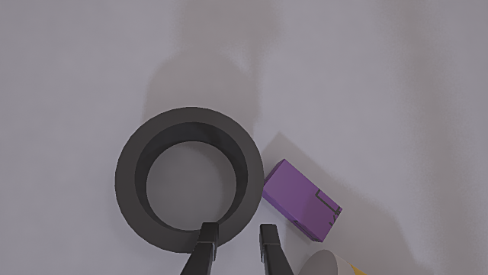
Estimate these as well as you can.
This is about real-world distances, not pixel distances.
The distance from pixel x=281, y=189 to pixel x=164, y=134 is 10.4 centimetres.
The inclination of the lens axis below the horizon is 68°.
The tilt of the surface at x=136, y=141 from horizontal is 0°.
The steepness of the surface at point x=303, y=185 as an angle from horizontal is 0°.
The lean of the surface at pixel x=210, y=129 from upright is 0°.
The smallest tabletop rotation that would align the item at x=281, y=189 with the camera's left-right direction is 40°.
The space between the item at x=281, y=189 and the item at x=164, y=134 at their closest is 0.6 centimetres.
